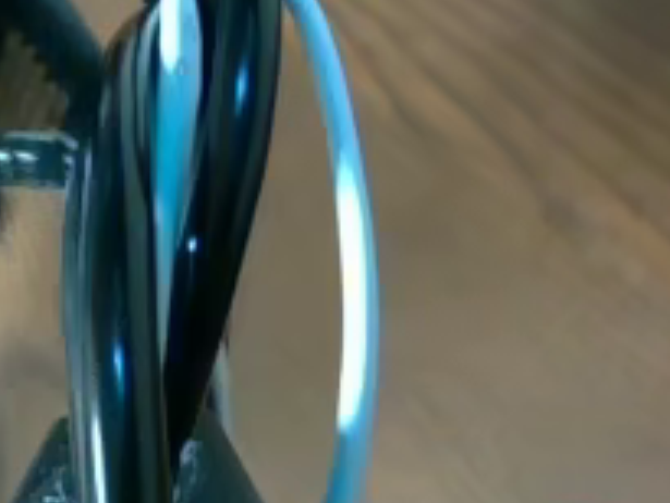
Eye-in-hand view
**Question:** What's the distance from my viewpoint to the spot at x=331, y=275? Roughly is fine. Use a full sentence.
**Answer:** Relative to the camera, the spot at x=331, y=275 sits at a depth of 43 centimeters.

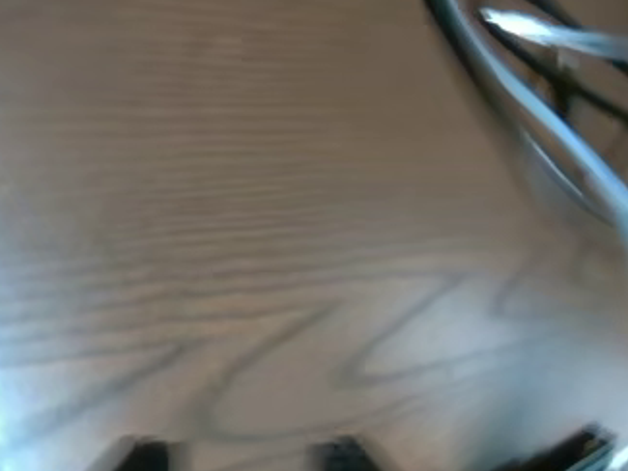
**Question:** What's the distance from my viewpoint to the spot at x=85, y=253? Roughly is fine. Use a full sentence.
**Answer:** Relative to the camera, the spot at x=85, y=253 sits at a depth of 23 centimeters.

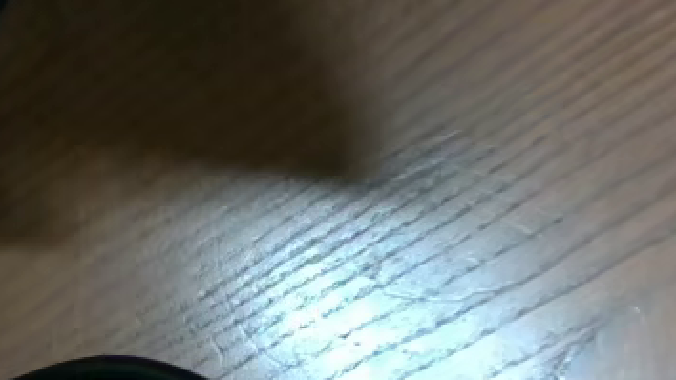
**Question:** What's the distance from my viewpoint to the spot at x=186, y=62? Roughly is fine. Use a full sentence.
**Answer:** Relative to the camera, the spot at x=186, y=62 sits at a depth of 12 centimeters.

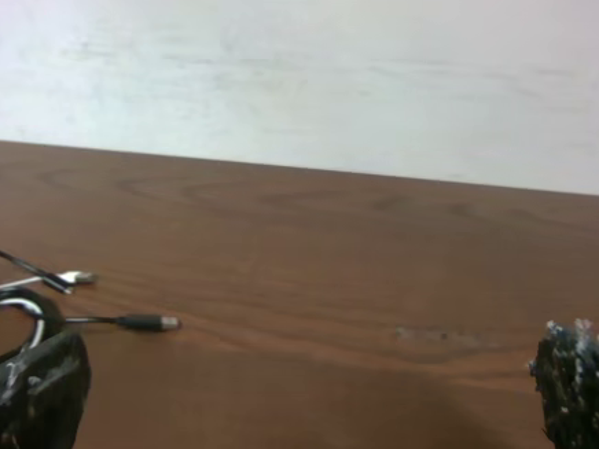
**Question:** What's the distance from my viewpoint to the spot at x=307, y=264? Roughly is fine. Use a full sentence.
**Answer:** Relative to the camera, the spot at x=307, y=264 sits at a depth of 43 centimeters.

